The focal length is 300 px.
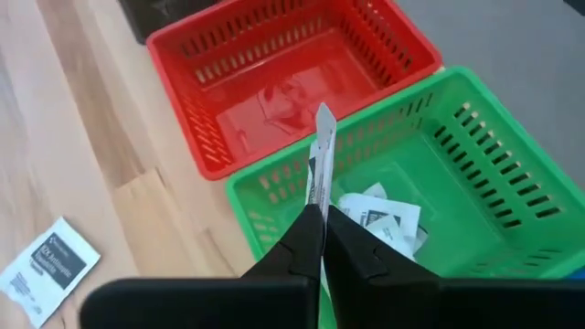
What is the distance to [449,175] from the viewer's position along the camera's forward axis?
20.2 centimetres

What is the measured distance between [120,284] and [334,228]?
60 millimetres

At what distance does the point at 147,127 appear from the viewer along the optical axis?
0.774 ft

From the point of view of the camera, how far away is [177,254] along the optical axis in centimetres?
20.2

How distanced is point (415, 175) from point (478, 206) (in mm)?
43

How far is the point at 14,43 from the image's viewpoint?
0.28m

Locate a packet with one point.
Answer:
[319, 160]

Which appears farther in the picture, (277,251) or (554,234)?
(554,234)

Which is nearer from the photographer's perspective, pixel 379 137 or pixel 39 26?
pixel 379 137

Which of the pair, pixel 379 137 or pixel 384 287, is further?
pixel 379 137

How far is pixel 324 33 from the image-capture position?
247 millimetres

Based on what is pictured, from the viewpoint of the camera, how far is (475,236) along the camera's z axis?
187 millimetres

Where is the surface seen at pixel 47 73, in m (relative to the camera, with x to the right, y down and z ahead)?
(-0.218, -0.081, 0.261)

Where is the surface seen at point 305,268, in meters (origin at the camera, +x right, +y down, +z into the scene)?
(0.003, 0.021, 0.062)

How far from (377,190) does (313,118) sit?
72mm

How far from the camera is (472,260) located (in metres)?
0.18

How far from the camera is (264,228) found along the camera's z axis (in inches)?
6.54
